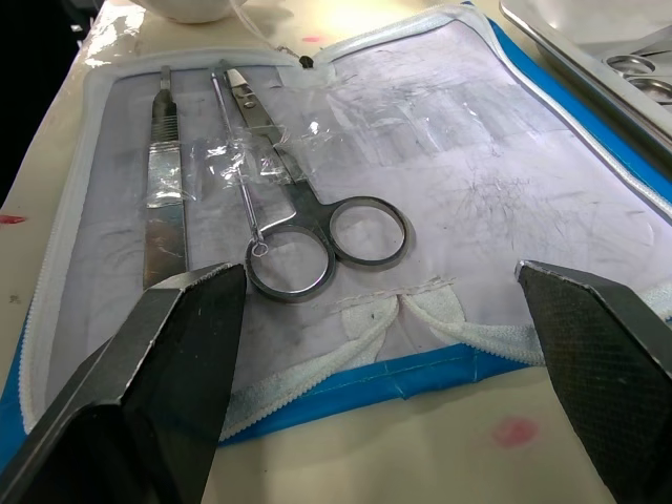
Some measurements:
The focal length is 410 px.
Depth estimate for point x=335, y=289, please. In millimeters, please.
Depth: 106 mm.

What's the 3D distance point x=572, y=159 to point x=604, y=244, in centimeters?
The distance is about 3.7 cm.

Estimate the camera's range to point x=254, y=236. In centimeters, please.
It's roughly 11.6 cm from the lens.

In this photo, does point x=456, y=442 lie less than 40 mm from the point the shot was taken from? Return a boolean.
false

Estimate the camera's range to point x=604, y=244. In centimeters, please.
The camera is 11.3 cm from point x=604, y=244.

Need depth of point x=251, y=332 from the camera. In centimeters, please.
9.7 cm or so.

